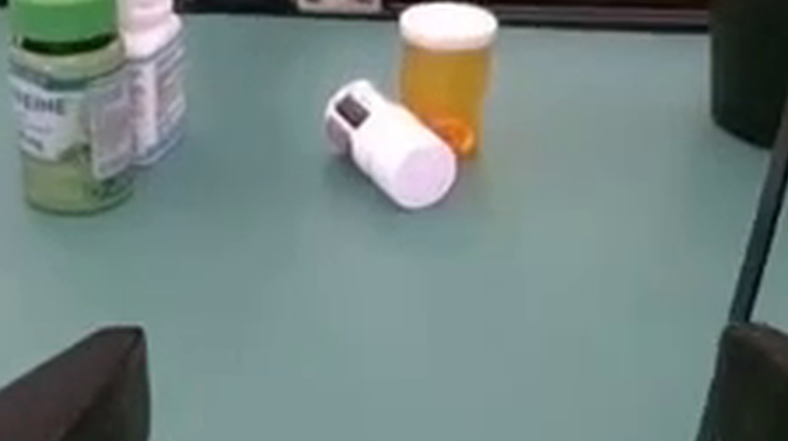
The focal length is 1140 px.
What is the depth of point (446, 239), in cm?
47.4
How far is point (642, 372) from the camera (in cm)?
40.3
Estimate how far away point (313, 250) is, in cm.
46.2
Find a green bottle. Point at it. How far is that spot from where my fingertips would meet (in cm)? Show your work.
Where the fingertips would meet: at (432, 365), depth ≈ 10.9 cm
Green bottle: at (71, 61), depth ≈ 45.7 cm
Ahead = object depth − fingertip depth = 45.7 − 10.9 = 34.8 cm
Right of the fingertips ≈ -11.1 cm
Down from the fingertips ≈ -6.3 cm
Straight-line distance = √(ahead² + right² + down²) = √(34.8² + (-11.1)² + (-6.3)²) = 37.1 cm
